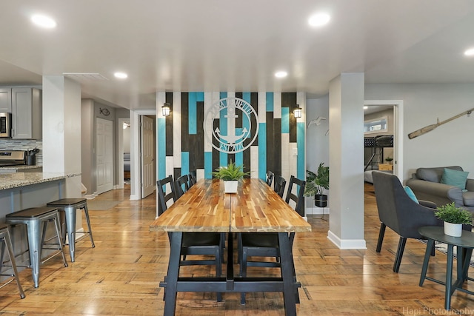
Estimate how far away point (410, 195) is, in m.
2.756
